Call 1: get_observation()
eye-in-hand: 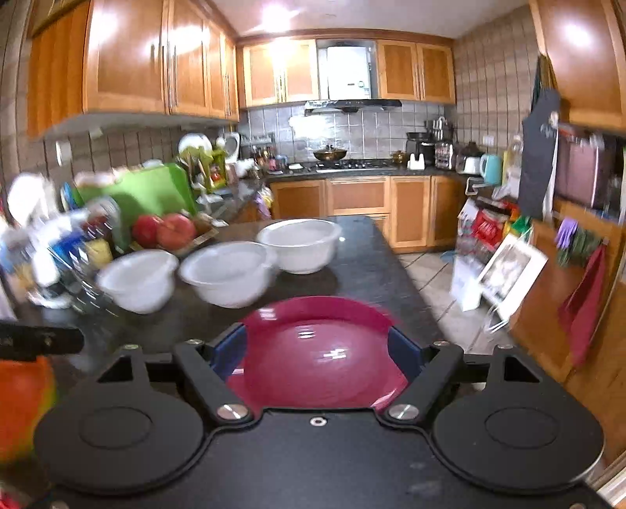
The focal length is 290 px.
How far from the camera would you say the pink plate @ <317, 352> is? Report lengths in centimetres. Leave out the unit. 29.1
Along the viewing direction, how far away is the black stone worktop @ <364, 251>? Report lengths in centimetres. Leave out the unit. 53.8
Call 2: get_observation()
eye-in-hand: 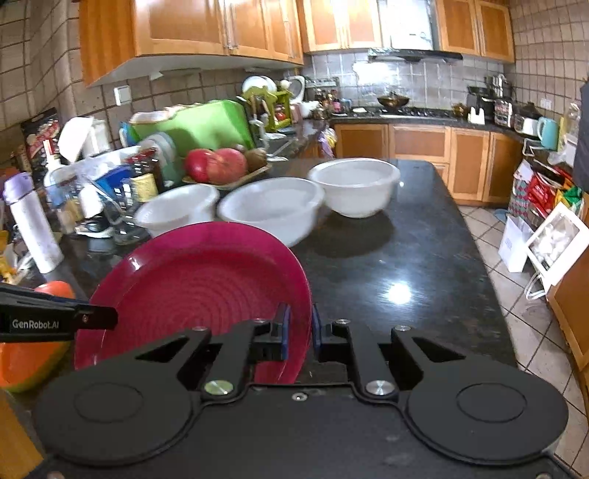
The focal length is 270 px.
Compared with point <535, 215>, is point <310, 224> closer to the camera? Yes
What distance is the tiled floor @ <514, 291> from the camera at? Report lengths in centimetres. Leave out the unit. 144.8
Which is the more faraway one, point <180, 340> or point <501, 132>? point <501, 132>
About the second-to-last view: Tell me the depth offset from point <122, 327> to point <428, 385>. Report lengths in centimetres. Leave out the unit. -27.3
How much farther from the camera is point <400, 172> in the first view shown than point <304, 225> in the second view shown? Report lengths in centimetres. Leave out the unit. 225.3
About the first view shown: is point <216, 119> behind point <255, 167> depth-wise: No
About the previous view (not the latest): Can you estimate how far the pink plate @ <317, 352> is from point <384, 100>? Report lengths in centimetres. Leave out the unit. 273.0
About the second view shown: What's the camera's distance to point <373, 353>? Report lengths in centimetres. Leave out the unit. 7.2
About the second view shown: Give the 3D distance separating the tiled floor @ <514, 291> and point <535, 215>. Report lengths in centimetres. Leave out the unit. 59.3
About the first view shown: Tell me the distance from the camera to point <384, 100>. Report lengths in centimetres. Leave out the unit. 243.2
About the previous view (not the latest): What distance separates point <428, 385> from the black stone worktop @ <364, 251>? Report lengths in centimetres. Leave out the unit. 47.8
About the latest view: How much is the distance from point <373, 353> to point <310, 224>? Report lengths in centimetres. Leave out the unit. 26.4
